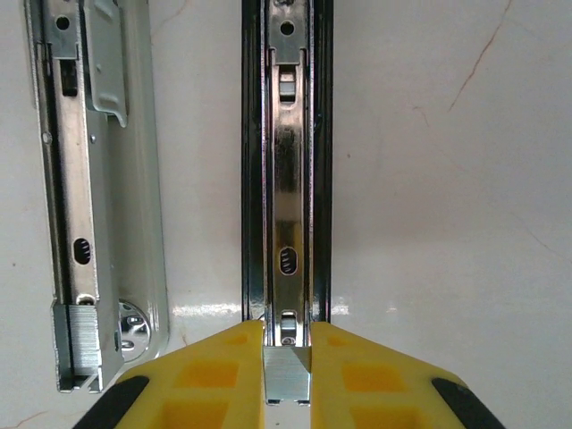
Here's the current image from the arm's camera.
Q1. What's the left/right, up/down, in/out move that gets the jaws onto the stapler at pixel 286,179?
A1. left: 0.1 cm, then up: 3.4 cm, then forward: 3.2 cm

